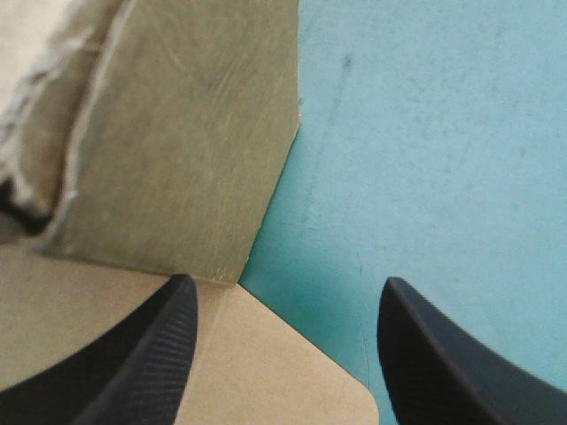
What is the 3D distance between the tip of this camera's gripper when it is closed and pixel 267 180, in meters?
0.108

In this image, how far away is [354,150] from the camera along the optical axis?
0.829ft

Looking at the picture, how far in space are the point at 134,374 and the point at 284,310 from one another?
0.170 m

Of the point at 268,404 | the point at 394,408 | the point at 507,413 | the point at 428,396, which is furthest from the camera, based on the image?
the point at 268,404

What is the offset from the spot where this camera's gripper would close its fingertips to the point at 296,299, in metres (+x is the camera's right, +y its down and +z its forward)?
(0.006, 0.027, 0.118)

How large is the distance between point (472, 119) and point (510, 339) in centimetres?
12.2

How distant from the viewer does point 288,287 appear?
24.2 cm

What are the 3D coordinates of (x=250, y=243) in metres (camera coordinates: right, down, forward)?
(-0.018, 0.028, 0.239)

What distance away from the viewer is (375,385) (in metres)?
0.232

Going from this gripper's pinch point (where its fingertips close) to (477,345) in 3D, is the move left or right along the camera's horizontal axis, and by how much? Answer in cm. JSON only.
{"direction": "right", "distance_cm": 3.6}

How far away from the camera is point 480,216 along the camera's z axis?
9.64 inches

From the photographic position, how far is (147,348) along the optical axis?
0.083 m

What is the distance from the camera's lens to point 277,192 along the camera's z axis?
0.250 m

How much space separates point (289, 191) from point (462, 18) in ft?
0.482

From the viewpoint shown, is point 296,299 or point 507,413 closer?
point 507,413

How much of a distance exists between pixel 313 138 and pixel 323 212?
0.044m

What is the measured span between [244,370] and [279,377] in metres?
0.019

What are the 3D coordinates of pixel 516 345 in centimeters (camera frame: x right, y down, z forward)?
(12.3, 8.1, 23.3)

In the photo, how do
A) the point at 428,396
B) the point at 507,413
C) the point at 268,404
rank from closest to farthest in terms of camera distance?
the point at 507,413 < the point at 428,396 < the point at 268,404

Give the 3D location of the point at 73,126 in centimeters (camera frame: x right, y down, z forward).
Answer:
(-3.5, -1.1, 7.4)

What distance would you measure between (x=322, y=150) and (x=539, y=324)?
5.88 inches

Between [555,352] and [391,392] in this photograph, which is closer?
[391,392]

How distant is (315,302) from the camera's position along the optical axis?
9.44 inches

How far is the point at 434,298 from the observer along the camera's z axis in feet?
0.783

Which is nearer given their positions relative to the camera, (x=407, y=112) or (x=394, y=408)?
(x=394, y=408)

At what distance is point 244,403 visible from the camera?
0.232 metres

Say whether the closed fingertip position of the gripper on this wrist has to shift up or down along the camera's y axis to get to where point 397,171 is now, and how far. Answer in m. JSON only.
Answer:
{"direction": "up", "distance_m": 0.044}
